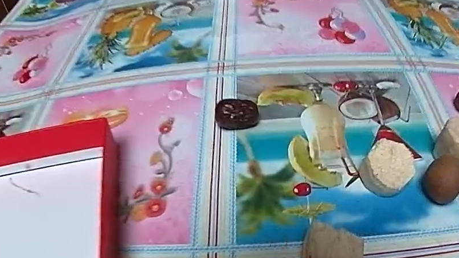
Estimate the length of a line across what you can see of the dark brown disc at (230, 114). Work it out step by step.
True span ~ 2.6 cm
Edges: (215, 114), (259, 114)
Span in pixels = 259 - 215 = 44 px
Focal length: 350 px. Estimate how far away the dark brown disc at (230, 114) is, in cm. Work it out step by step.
Distance = focal length * true span / span in pixels = 350 * 2.6 / 44 = 20.7 cm
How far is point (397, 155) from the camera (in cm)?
17.2
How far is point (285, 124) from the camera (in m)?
0.212
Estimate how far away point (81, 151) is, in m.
0.196
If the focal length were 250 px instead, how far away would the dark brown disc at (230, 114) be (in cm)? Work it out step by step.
Distance = focal length * true span / span in pixels = 250 * 2.6 / 44 = 14.8 cm
